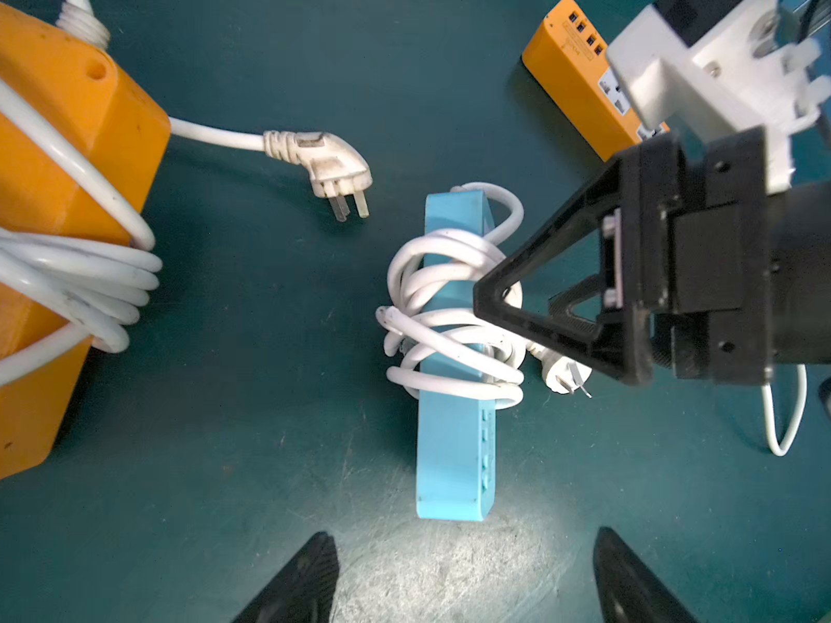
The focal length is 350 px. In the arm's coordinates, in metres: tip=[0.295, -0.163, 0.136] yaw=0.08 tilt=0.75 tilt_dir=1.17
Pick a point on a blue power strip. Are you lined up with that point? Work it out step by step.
Blue power strip: at (456, 422)
Going straight down, the gripper lands at: (379, 463)
Offset right in the picture ≈ 0.019 m
Offset up in the picture ≈ 0.025 m
Picture right, in the arm's axes = (cos(yaw), sin(yaw)) = (cos(0.08), sin(0.08)) = (0.997, 0.080)
Picture up, in the arm's axes = (-sin(yaw), cos(yaw)) = (-0.080, 0.997)
Move = offset right × picture right + offset up × picture up = 0.019 × (0.997, 0.080) + 0.025 × (-0.080, 0.997) = (0.017, 0.026) m
New position = tip + move = (0.295, -0.163) + (0.017, 0.026) = (0.312, -0.137) m
Distance to move = √(0.017² + 0.026²) = 0.031 m
Lined up (within 0.02 m)? 0.031 ≥ 0.02, so no
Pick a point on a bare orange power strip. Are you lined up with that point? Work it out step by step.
Bare orange power strip: at (65, 76)
Going straight down, the gripper lands at: (379, 463)
Offset right in the picture ≈ -0.125 m
Offset up in the picture ≈ 0.138 m
Picture right, in the arm's axes = (cos(yaw), sin(yaw)) = (cos(0.08), sin(0.08)) = (0.997, 0.080)
Picture up, in the arm's axes = (-sin(yaw), cos(yaw)) = (-0.080, 0.997)
Move = offset right × picture right + offset up × picture up = -0.125 × (0.997, 0.080) + 0.138 × (-0.080, 0.997) = (-0.136, 0.128) m
New position = tip + move = (0.295, -0.163) + (-0.136, 0.128) = (0.159, -0.035) m
Distance to move = √((-0.136)² + 0.128²) = 0.187 m
Lined up (within 0.02 m)? 0.187 ≥ 0.02, so no
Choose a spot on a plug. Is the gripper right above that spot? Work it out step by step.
Plug: at (335, 165)
Going straight down, the gripper lands at: (379, 463)
Offset right in the picture ≈ -0.036 m
Offset up in the picture ≈ 0.151 m
Picture right, in the arm's axes = (cos(yaw), sin(yaw)) = (cos(0.08), sin(0.08)) = (0.997, 0.080)
Picture up, in the arm's axes = (-sin(yaw), cos(yaw)) = (-0.080, 0.997)
Move = offset right × picture right + offset up × picture up = -0.036 × (0.997, 0.080) + 0.151 × (-0.080, 0.997) = (-0.048, 0.148) m
New position = tip + move = (0.295, -0.163) + (-0.048, 0.148) = (0.247, -0.015) m
Distance to move = √((-0.048)² + 0.148²) = 0.156 m
Lined up (within 0.02 m)? 0.156 ≥ 0.02, so no
